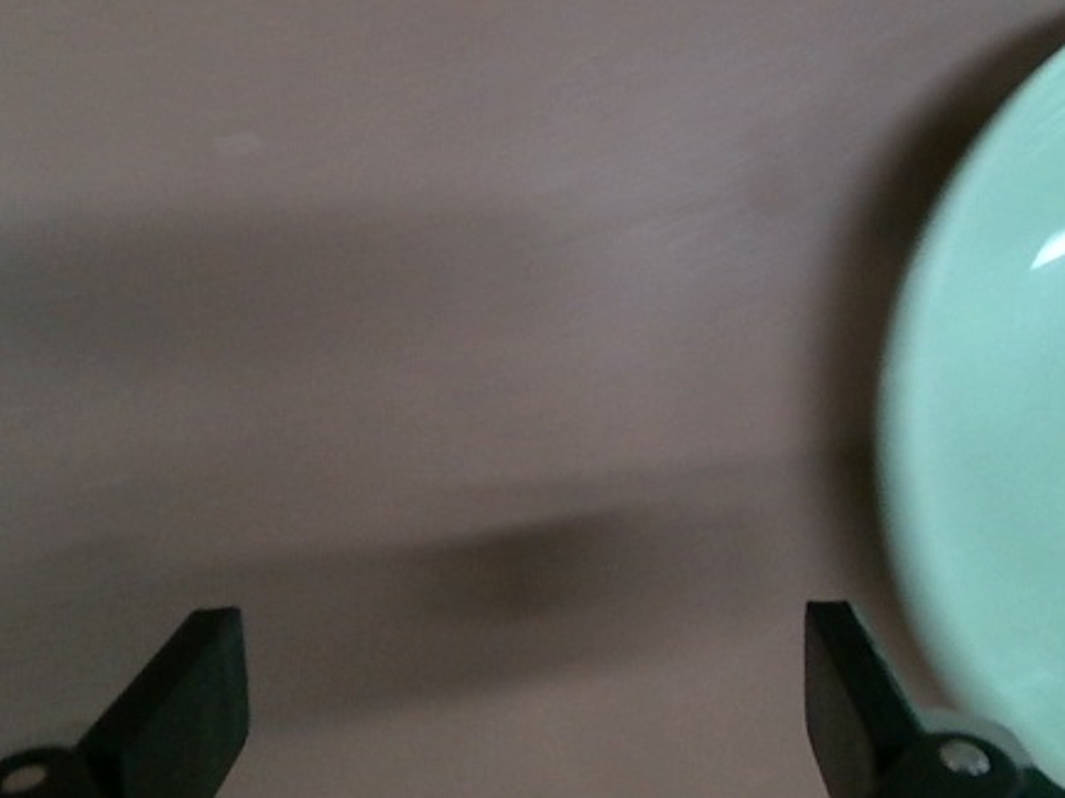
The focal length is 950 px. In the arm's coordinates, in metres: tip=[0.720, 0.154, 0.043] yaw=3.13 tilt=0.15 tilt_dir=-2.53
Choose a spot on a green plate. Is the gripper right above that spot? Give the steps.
Green plate: at (1024, 615)
Where the gripper would land: (511, 539)
Gap right in the picture ≈ 0.117 m
Gap up in the picture ≈ -0.022 m
Picture right, in the arm's axes = (cos(yaw), sin(yaw)) = (cos(3.13), sin(3.13)) = (-1.000, 0.012)
Picture up, in the arm's axes = (-sin(yaw), cos(yaw)) = (-0.012, -1.000)
Move = gap right × picture right + gap up × picture up = 0.117 × (-1.000, 0.012) + (-0.022) × (-0.012, -1.000) = (-0.117, 0.023) m
Goal = tip + move = (0.720, 0.154) + (-0.117, 0.023) = (0.603, 0.177) m
Distance to move = √((-0.117)² + 0.023²) = 0.119 m
Lined up (within 0.02 m)? 0.119 ≥ 0.02, so no
